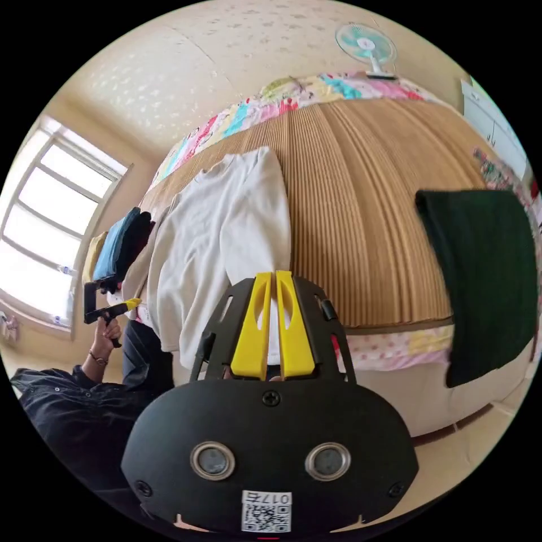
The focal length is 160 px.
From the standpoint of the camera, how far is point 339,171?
0.952 feet

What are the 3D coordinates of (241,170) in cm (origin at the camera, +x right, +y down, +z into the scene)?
(-9.1, -32.2, 41.8)

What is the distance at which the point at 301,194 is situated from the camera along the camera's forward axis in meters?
0.32

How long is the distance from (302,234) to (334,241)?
0.06 metres

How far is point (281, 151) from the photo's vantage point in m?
0.39

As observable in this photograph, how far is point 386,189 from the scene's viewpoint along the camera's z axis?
0.781 ft

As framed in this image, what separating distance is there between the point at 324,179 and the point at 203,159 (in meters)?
0.69

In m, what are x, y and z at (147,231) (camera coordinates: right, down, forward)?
(-0.603, -0.217, 0.616)

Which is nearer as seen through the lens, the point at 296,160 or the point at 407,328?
the point at 407,328

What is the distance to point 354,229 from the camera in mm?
249

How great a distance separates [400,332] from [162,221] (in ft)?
2.54

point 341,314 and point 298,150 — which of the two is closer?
point 341,314

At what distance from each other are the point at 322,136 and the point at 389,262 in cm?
41.1

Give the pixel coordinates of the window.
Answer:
(51, 226)

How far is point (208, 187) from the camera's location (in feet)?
1.56

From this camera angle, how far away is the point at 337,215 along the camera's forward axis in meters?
0.27

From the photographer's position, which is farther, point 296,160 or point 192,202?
point 192,202

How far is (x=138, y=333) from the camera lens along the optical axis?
0.51 meters
